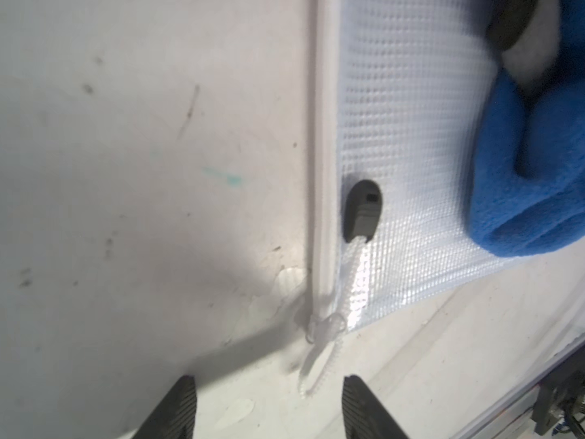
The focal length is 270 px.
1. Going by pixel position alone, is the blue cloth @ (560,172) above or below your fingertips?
In the photo, the blue cloth @ (560,172) is above the fingertips.
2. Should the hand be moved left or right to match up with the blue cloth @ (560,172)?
Right, judging by the image.
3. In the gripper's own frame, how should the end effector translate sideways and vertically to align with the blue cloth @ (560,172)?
Shift 9.7 centimeters to the right and 6.5 centimeters up.
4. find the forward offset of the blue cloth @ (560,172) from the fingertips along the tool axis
2.9 centimeters from the fingertips.
